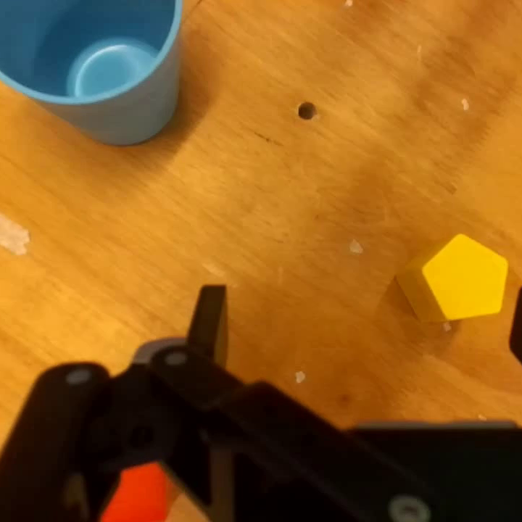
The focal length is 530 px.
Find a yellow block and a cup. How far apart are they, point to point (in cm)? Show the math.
Yellow block: pixel (453, 280), depth ≈ 25.1 cm
Cup: pixel (85, 53), depth ≈ 27.6 cm
Offset in the image plane ≈ 21.7 cm
Depth offset = 27.6 − 25.1 = 2.5 cm
Distance = √(offset in the image plane² + depth offset²) = √(21.7² + 2.5²) = 21.8 cm
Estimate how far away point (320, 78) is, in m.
0.294
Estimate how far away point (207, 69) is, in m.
0.292
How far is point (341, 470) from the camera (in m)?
0.074
